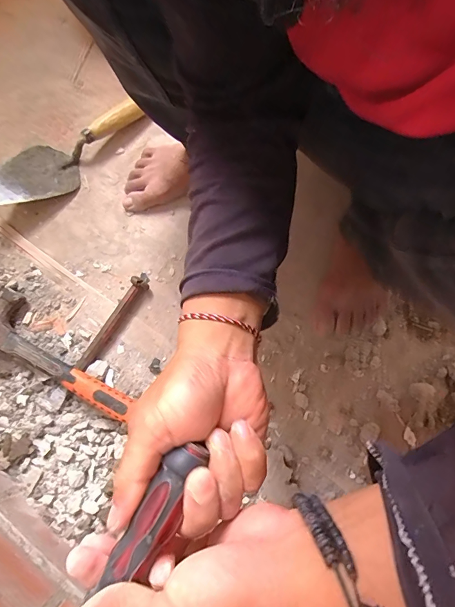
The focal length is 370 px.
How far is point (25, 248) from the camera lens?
556 millimetres

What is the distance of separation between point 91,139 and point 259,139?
36.8cm

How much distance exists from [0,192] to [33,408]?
11.84 inches

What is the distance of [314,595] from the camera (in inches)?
6.45

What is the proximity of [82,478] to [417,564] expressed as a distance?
422 mm

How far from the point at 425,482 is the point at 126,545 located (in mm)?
158

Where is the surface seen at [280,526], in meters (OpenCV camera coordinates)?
(0.027, 0.116, 0.194)

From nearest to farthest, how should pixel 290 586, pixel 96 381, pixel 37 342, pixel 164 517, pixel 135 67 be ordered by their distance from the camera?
pixel 290 586
pixel 164 517
pixel 135 67
pixel 96 381
pixel 37 342

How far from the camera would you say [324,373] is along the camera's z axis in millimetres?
517

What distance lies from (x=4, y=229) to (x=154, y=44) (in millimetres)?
380

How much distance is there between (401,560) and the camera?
0.163 meters

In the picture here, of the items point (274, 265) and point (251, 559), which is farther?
point (274, 265)

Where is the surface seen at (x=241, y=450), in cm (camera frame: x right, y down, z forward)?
(0.8, 8.4, 21.3)

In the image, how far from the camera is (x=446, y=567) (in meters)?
0.157

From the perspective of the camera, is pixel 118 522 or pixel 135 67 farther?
pixel 135 67

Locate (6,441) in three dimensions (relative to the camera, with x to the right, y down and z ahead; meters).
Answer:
(-0.285, 0.178, 0.480)

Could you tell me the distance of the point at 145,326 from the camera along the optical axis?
0.530 m

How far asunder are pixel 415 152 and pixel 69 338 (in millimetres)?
465

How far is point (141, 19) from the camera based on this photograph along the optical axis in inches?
11.93

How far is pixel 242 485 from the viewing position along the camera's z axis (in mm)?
211

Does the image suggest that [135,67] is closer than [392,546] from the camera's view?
No

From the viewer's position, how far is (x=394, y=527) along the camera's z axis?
17.3cm

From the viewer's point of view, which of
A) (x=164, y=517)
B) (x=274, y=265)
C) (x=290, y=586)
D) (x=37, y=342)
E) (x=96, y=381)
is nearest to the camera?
(x=290, y=586)
